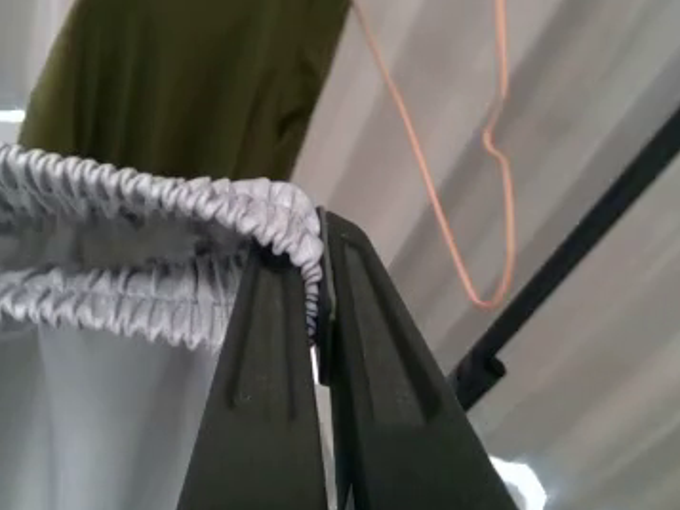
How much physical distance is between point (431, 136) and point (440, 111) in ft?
0.168

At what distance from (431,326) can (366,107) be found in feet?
1.576

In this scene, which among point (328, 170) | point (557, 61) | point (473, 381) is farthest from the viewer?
point (328, 170)

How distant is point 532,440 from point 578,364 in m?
0.248

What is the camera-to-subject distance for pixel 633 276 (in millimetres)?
1188

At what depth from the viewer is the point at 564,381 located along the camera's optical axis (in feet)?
4.393

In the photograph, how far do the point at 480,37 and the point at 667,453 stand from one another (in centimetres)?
89.7

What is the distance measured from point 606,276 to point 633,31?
0.439 metres

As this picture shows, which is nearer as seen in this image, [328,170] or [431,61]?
[431,61]

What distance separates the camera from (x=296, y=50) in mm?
563

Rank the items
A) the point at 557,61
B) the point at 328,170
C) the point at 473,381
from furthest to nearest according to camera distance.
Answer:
the point at 328,170, the point at 557,61, the point at 473,381

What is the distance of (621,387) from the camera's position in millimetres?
1298

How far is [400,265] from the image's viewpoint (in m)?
1.329

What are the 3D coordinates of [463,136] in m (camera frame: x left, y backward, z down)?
(-0.224, -1.173, -0.220)

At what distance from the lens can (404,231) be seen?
1.304 meters

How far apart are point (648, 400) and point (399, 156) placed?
67.7cm

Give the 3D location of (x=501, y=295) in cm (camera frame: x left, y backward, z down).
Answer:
(-31.8, -128.5, 8.2)

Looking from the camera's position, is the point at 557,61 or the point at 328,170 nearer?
the point at 557,61

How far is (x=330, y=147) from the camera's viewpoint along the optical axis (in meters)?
1.316

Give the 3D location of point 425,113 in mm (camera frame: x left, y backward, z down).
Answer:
(-157, -1182, -267)

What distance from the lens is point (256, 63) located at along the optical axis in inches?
21.35

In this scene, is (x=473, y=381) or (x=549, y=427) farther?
(x=549, y=427)

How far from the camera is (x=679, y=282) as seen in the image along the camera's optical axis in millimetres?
1160
